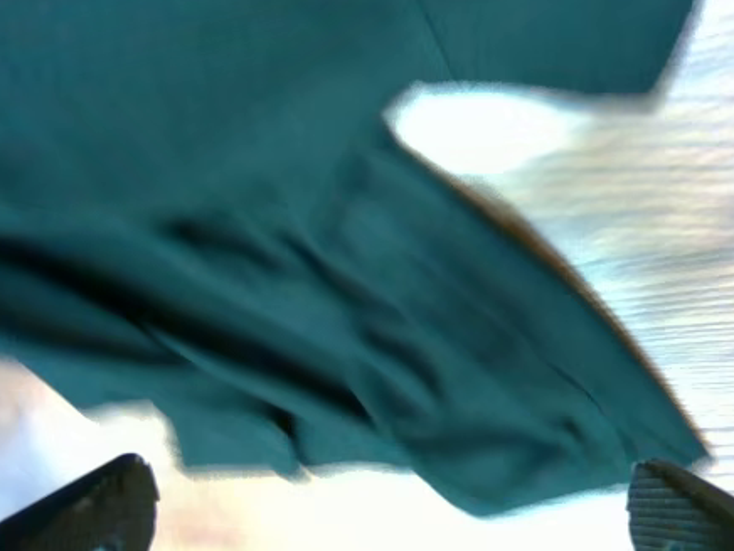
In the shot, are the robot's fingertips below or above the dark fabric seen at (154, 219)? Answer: below
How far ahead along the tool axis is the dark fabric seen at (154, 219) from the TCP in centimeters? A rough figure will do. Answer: 21
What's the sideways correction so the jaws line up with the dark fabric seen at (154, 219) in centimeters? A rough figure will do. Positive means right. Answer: -13
